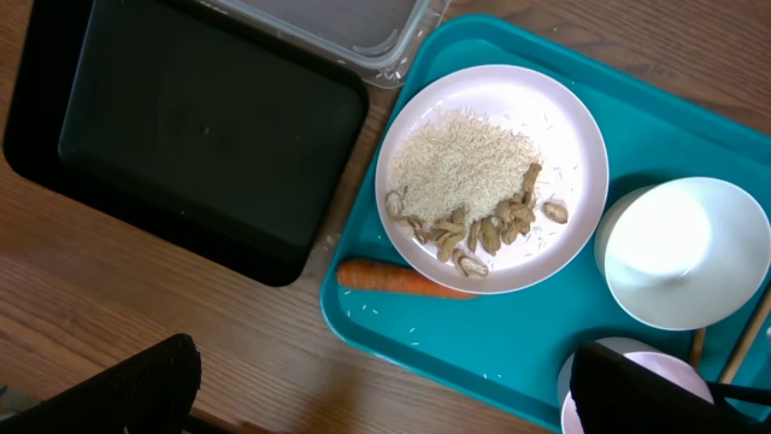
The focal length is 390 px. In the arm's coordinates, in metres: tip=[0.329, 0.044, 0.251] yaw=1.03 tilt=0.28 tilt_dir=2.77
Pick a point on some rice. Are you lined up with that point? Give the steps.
Rice: pixel (464, 158)
Spot straight below the gripper: (400, 208)
Error right in the image ~ 0.053 m
Error up in the image ~ 0.042 m
Image right, in the arm's axes = (cos(yaw), sin(yaw)) = (cos(1.03), sin(1.03)) = (0.515, 0.857)
Image up, in the arm's axes = (-sin(yaw), cos(yaw)) = (-0.857, 0.515)
Move = error right * image right + error up * image up = 0.053 * (0.515, 0.857) + 0.042 * (-0.857, 0.515) = (-0.009, 0.067) m
Target = tip + move = (0.329, 0.044) + (-0.009, 0.067) = (0.320, 0.111) m
Distance to move = sqrt((-0.009)**2 + 0.067**2) = 0.068 m
Lined up (within 0.02 m)? 0.068 >= 0.02, so no
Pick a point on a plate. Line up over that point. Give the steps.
Plate: pixel (523, 100)
Spot straight below the gripper: (400, 208)
Error right in the image ~ 0.097 m
Error up in the image ~ 0.089 m
Image right, in the arm's axes = (cos(yaw), sin(yaw)) = (cos(1.03), sin(1.03)) = (0.515, 0.857)
Image up, in the arm's axes = (-sin(yaw), cos(yaw)) = (-0.857, 0.515)
Move = error right * image right + error up * image up = 0.097 * (0.515, 0.857) + 0.089 * (-0.857, 0.515) = (-0.026, 0.129) m
Target = tip + move = (0.329, 0.044) + (-0.026, 0.129) = (0.303, 0.173) m
Distance to move = sqrt((-0.026)**2 + 0.129**2) = 0.132 m
Lined up to begin with (within 0.02 m)? 0.132 >= 0.02, so no
